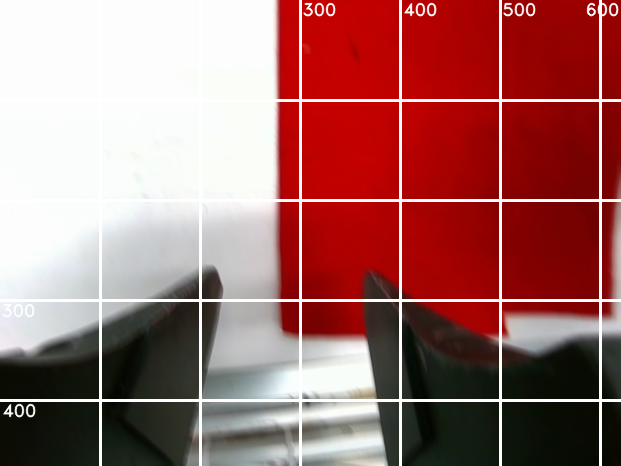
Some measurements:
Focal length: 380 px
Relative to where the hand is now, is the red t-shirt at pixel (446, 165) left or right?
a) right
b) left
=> a
